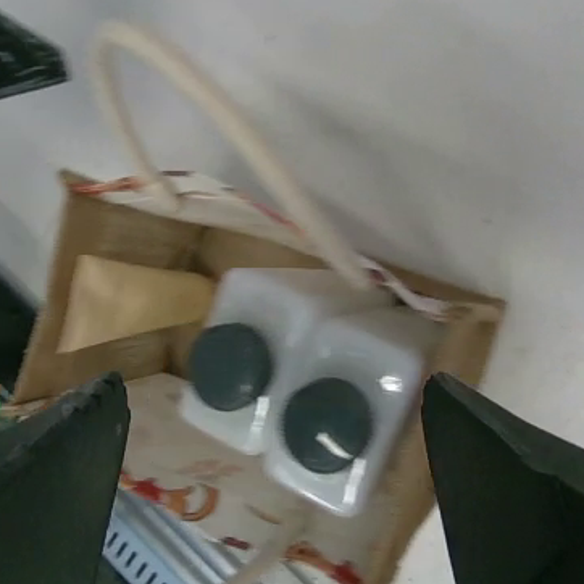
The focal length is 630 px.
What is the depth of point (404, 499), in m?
0.26
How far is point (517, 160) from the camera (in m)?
0.37
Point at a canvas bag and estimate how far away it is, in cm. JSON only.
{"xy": [205, 210], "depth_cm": 33.5}
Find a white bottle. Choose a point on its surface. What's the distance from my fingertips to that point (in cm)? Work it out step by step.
Where the fingertips would meet: at (275, 385), depth: about 14.9 cm
White bottle: at (341, 407), depth: about 23.7 cm
Ahead = object depth - fingertip depth = 23.7 - 14.9 = 8.8 cm
Right of the fingertips: about 2.4 cm
Down from the fingertips: about 1.9 cm
Total distance = sqrt(ahead^2 + right^2 + down^2) = sqrt(8.8^2 + 2.4^2 + 1.9^2) = 9.3 cm
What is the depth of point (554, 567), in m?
0.08
